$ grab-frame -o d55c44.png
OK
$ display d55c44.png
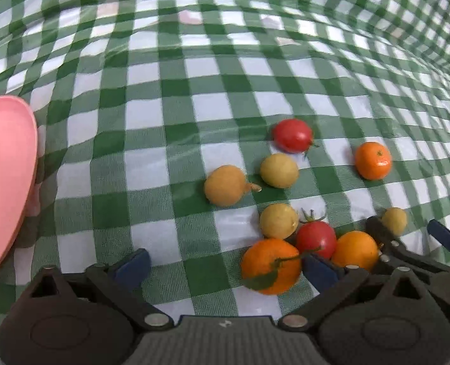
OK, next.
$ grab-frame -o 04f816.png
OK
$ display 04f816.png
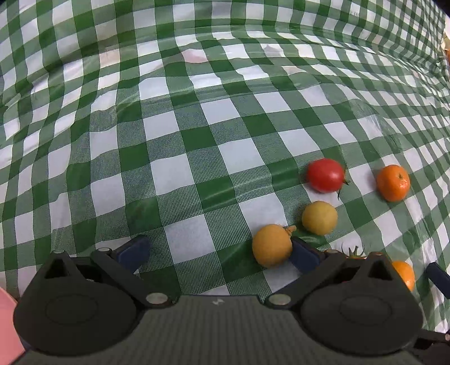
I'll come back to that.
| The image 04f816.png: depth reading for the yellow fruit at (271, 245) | 13.1 centimetres |
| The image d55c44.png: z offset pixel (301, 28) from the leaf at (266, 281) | 15.5 centimetres |
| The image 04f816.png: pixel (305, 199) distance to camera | 16.6 centimetres |
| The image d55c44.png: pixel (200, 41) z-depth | 23.4 centimetres |
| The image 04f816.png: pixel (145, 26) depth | 23.4 centimetres |
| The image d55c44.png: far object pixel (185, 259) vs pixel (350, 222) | Pixel (350, 222) |
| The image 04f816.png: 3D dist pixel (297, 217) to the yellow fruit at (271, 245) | 4.3 centimetres |
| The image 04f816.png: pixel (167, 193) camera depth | 16.3 centimetres |
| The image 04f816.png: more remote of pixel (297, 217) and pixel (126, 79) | Pixel (126, 79) |
